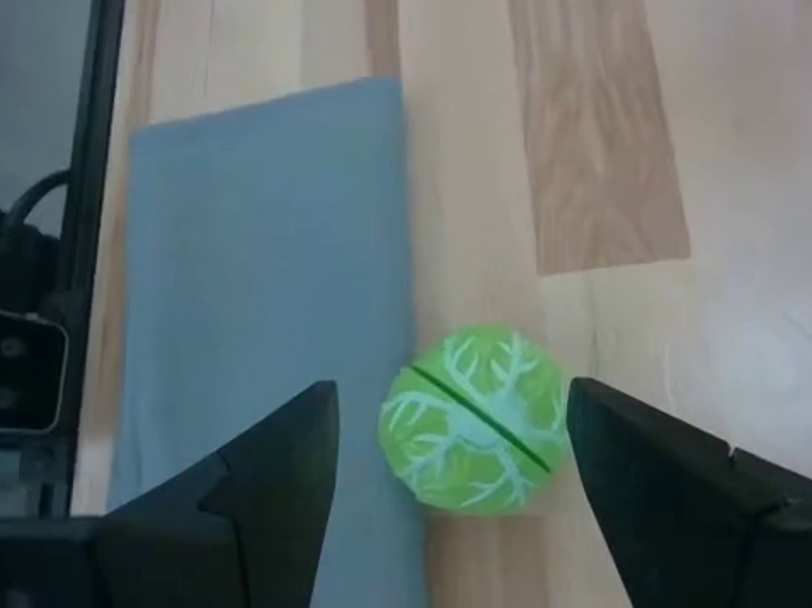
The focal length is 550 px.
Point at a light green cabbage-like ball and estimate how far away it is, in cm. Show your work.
Location: (474, 411)
Endpoints: (413, 488), (546, 354)
Size in the image = √((546 - 413)² + (488 - 354)²) = 189 px
Actual size ≈ 4.8 cm
Distance = focal length · actual size / size in the image = 550 · 4.8 / 189 = 14.0 cm
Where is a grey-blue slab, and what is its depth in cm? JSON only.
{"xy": [269, 252], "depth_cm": 19.8}
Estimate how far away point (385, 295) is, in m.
0.183
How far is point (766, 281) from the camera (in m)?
0.162
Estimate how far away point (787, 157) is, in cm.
16.8
